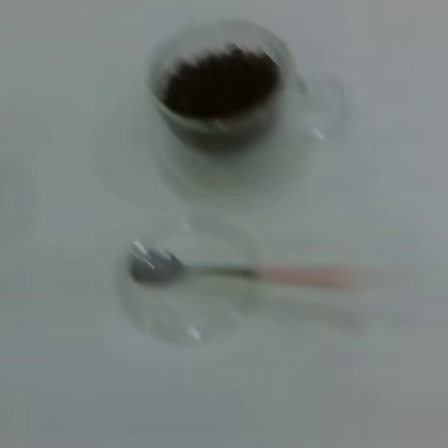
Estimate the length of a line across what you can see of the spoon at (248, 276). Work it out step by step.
Real size ≈ 13.2 cm
Opposite edges: (127, 261), (350, 289)
Size in pixels = sqrt((350 - 127)^2 + (289 - 261)^2) = 225 px
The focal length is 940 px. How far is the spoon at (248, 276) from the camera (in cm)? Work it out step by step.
Depth = focal length * real size / size in pixels = 940 * 13.2 / 225 = 55.1 cm
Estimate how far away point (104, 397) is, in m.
0.524
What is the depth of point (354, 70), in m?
0.621
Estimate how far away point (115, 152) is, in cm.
61.4
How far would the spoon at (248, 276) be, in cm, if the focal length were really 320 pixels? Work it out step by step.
Depth = focal length * real size / size in pixels = 320 * 13.2 / 225 = 18.8 cm
